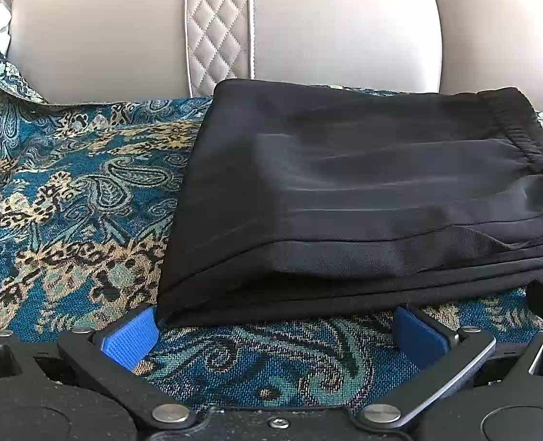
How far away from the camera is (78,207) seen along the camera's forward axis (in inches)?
9.19

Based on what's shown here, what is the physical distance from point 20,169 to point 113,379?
307mm

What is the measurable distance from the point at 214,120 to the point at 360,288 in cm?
18.7

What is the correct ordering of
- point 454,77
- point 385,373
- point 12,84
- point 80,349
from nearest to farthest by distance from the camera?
point 80,349 < point 385,373 < point 12,84 < point 454,77

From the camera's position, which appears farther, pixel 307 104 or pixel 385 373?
pixel 307 104

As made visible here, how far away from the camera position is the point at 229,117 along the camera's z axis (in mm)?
281

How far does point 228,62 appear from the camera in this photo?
43.3cm

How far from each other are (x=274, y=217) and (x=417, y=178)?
0.107 meters

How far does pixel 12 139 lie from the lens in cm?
39.1

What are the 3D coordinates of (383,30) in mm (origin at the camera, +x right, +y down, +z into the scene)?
(156, -268, 437)

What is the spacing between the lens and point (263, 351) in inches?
5.66

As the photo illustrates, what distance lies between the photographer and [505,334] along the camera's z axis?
0.140 meters

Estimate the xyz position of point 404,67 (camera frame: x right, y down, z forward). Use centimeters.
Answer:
(19.1, -22.1, 46.0)

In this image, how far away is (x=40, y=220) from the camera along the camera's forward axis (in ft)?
0.731

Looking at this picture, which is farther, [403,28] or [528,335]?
[403,28]

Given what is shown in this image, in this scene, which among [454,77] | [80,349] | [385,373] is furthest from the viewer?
[454,77]

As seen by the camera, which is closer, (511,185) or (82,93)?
(511,185)

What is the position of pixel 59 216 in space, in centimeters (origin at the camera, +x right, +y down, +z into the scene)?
(-15.1, -0.3, 22.4)

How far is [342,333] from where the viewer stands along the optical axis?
15.0 cm

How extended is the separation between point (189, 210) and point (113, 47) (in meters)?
0.360

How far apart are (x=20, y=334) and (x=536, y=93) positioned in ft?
2.400

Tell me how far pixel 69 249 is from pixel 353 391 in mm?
178

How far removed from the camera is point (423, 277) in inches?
6.03
